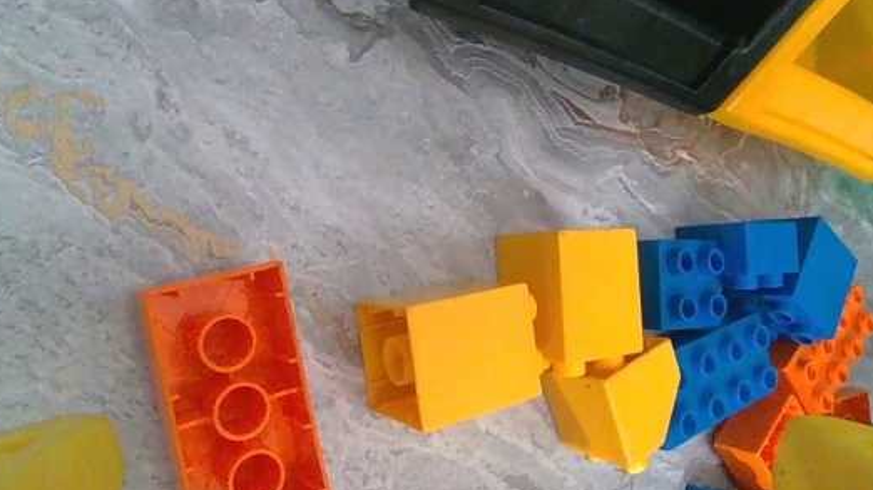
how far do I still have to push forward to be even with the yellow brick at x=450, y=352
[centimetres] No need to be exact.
7 cm from the fingertips.
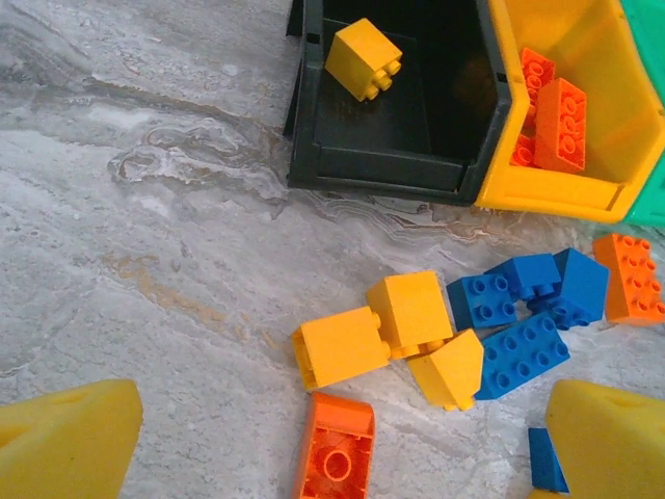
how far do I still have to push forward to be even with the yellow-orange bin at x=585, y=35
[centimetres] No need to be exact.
30 cm from the fingertips.
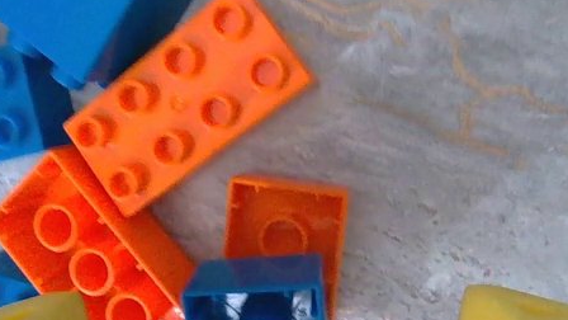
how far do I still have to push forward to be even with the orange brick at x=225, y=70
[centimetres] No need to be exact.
5 cm from the fingertips.
